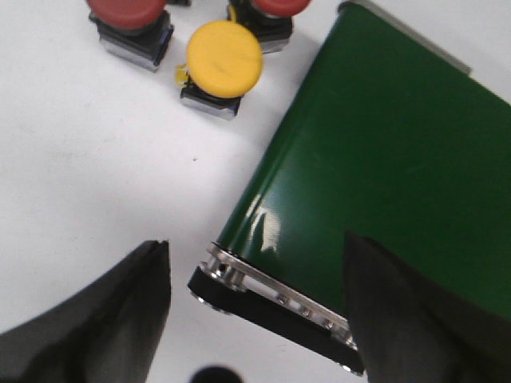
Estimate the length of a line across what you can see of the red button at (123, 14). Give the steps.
True span ≈ 2.9 cm
Opposite edges: (95, 14), (160, 14)
Span in pixels = 160 − 95 = 65 px
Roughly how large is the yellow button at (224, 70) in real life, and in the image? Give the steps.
True span ≈ 3.8 cm
Opposite edges: (224, 21), (224, 97)
Span in pixels = 97 − 21 = 76 px
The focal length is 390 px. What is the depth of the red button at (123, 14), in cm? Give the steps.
Depth = focal length × true span ÷ span in pixels = 390 × 2.9 ÷ 65 = 17.4 cm
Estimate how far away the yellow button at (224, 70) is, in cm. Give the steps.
Depth = focal length × true span ÷ span in pixels = 390 × 3.8 ÷ 76 = 19.5 cm
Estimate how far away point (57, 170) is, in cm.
24.4
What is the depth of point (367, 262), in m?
0.10
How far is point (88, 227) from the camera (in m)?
0.25
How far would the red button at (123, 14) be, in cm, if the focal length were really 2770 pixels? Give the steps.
Depth = focal length × true span ÷ span in pixels = 2770 × 2.9 ÷ 65 = 123.6 cm
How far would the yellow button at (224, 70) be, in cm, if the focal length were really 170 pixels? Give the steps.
Depth = focal length × true span ÷ span in pixels = 170 × 3.8 ÷ 76 = 8.5 cm
